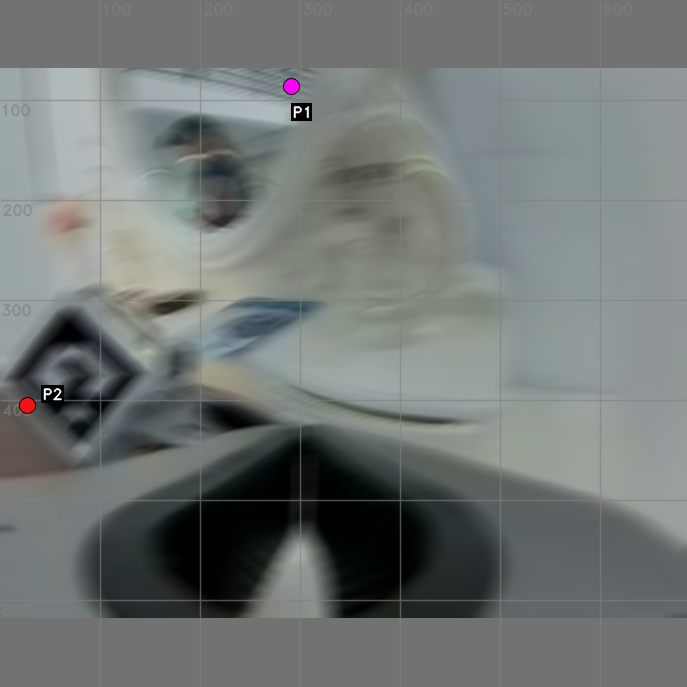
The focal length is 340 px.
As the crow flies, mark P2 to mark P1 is 38.6 centimeters.
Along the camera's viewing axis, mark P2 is 13.6 centimeters out.
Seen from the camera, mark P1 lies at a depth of 31.2 centimeters.
